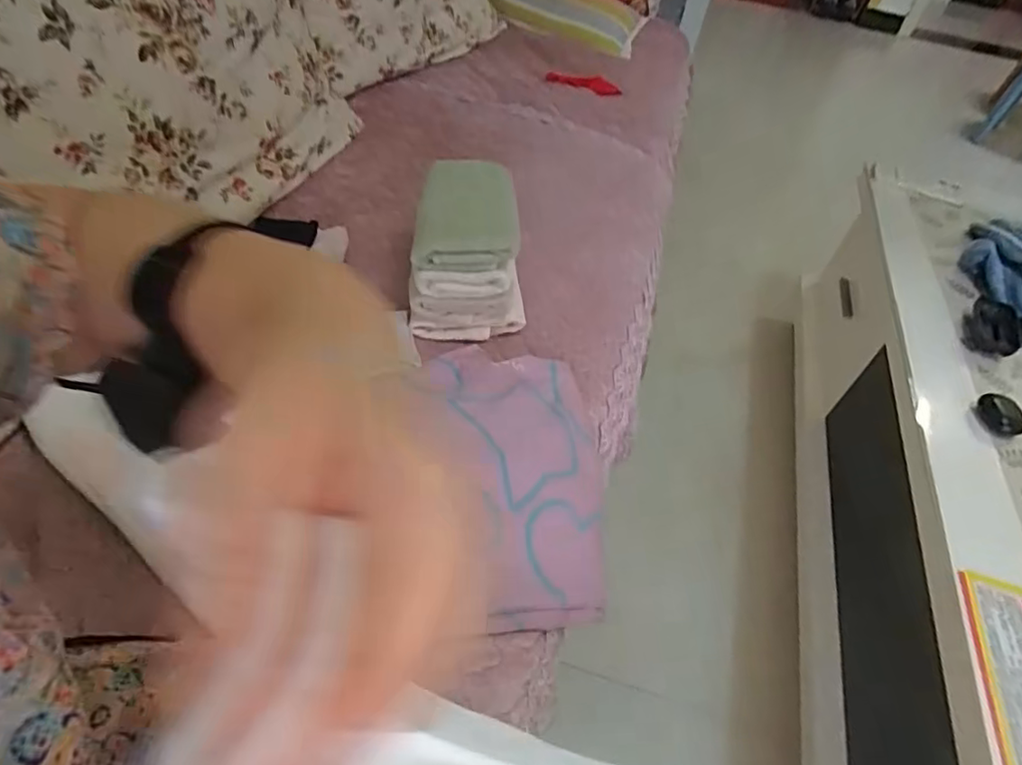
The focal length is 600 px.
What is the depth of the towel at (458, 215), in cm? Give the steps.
Opposite edges: (465, 159), (465, 271)
Physical size ≈ 13.6 cm
Size in the image = 271 − 159 = 112 px
Distance = focal length × physical size ÷ size in the image = 600 × 13.6 ÷ 112 = 72.9 cm
